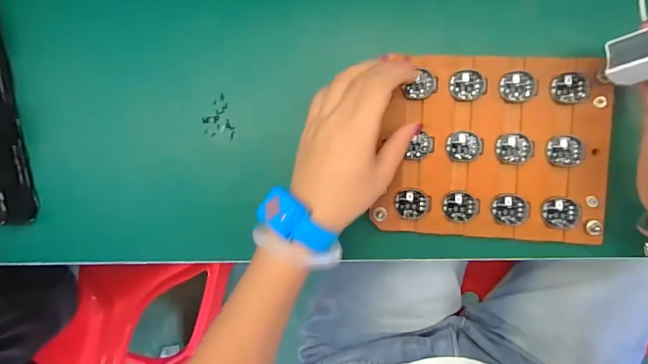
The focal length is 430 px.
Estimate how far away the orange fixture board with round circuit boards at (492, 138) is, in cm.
35.7
